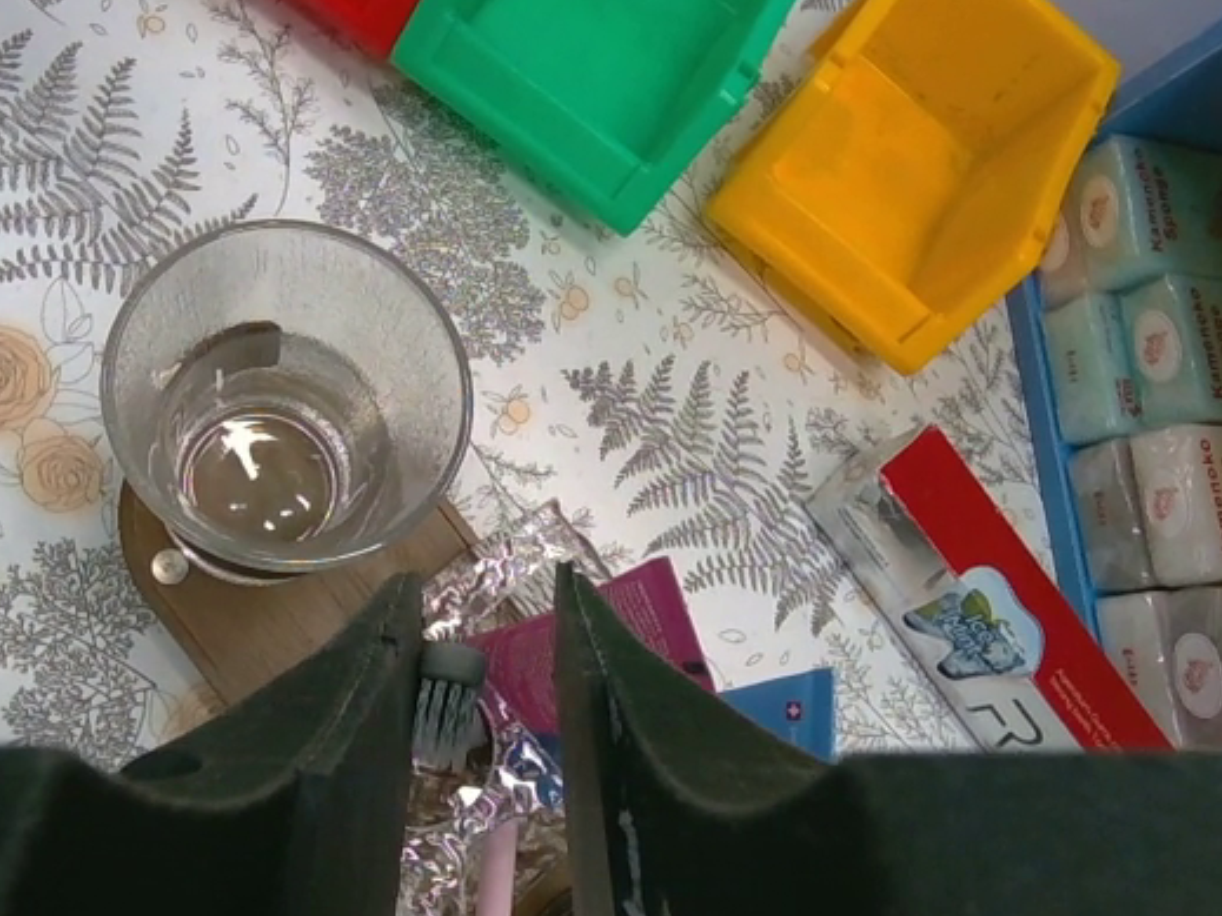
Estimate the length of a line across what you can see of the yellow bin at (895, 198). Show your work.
Actual size ≈ 12.4 cm
Edge pixels: (815, 58), (1041, 251)
Size in pixels = √((1041 − 815)² + (251 − 58)²) = 297 px
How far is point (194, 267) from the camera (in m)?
0.212
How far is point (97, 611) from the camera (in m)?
0.310
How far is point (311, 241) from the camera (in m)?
0.220
